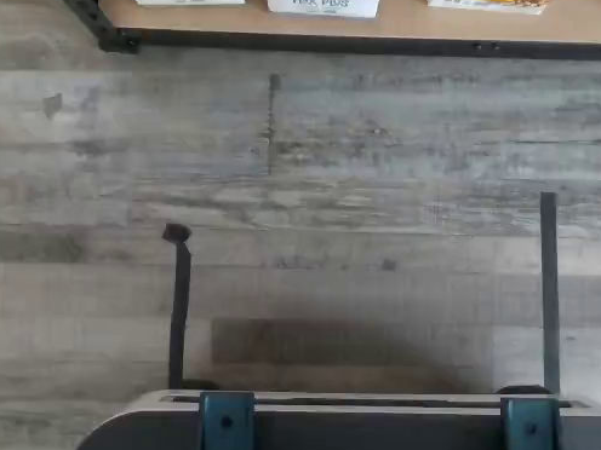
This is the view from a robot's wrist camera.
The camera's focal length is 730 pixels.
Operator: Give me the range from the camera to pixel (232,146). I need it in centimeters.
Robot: 92.9 centimeters.
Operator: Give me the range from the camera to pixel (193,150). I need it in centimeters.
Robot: 93.1 centimeters.
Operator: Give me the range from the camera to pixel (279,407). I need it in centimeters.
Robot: 60.4 centimeters.
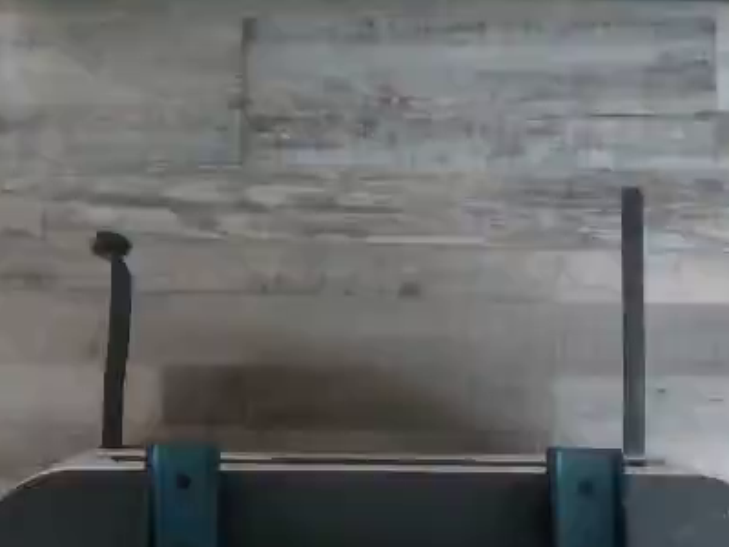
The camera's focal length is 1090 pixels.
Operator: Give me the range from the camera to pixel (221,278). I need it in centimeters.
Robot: 98.2 centimeters.
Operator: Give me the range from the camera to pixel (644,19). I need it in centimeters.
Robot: 100.9 centimeters.
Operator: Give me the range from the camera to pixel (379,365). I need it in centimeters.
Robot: 98.4 centimeters.
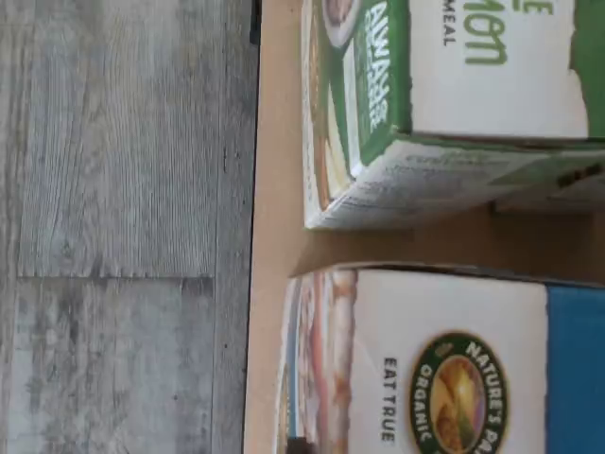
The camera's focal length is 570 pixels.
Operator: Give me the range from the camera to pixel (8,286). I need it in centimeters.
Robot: 38.6 centimeters.
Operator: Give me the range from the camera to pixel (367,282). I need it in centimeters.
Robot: 12.2 centimeters.
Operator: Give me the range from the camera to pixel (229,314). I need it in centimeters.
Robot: 39.5 centimeters.
